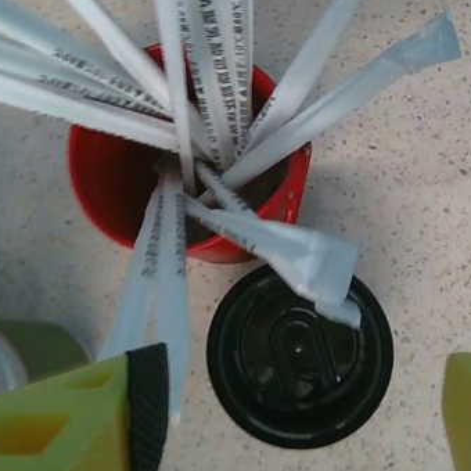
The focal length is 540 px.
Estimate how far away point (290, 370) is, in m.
0.273
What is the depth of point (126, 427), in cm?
7.5
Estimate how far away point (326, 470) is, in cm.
30.6
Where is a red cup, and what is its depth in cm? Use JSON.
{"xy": [119, 187], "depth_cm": 26.0}
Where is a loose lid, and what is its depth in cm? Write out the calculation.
Position in the image: (301, 355)
Edges: (207, 348), (391, 372)
Size in pixels = sqrt((391 - 207)**2 + (372 - 348)**2) = 186 px
Real size ~ 8.9 cm
Depth = focal length * real size / size in pixels = 540 * 8.9 / 186 = 25.8 cm
